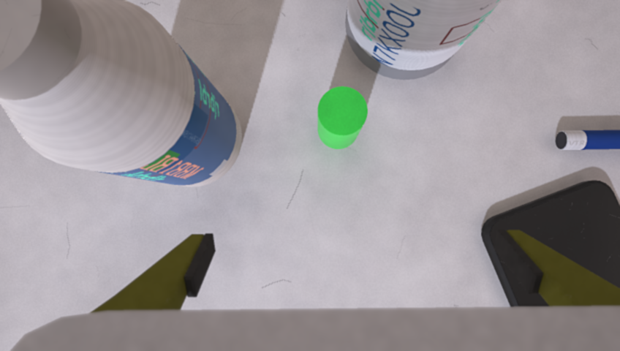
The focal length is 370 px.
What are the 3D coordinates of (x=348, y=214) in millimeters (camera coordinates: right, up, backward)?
(21, -22, -207)

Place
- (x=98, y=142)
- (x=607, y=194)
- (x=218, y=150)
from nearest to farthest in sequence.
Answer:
(x=98, y=142) → (x=218, y=150) → (x=607, y=194)

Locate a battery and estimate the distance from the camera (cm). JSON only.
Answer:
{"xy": [588, 140], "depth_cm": 19.7}

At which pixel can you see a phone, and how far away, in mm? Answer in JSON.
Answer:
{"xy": [565, 229], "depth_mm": 196}

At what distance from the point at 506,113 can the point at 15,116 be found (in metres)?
0.22

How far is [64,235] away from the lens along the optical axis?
0.21 m

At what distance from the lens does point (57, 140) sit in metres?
0.10

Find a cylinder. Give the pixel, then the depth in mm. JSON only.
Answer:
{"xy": [341, 117], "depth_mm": 172}

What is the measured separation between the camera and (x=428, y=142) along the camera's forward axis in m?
0.21

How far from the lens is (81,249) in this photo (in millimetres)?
208

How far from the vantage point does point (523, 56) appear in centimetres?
21.3

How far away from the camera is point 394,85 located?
21.3 centimetres

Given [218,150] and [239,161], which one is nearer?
[218,150]

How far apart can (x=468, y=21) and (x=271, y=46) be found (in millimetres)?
109

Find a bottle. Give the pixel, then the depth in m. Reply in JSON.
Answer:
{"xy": [112, 93], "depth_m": 0.100}

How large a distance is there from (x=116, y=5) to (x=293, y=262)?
14.5 cm

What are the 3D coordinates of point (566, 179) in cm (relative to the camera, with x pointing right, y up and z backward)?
(14.1, -0.2, -20.6)

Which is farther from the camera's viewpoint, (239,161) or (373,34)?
(239,161)

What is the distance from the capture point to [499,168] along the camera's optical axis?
20.7 centimetres

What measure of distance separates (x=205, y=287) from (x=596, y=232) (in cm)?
21.0

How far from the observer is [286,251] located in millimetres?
206
